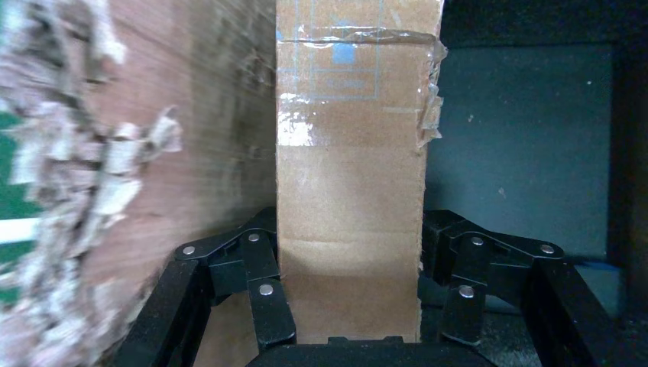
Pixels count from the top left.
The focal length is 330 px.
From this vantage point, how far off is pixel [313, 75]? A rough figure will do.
11 centimetres

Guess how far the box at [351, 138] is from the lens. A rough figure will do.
11 centimetres

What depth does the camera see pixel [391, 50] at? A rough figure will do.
10 centimetres

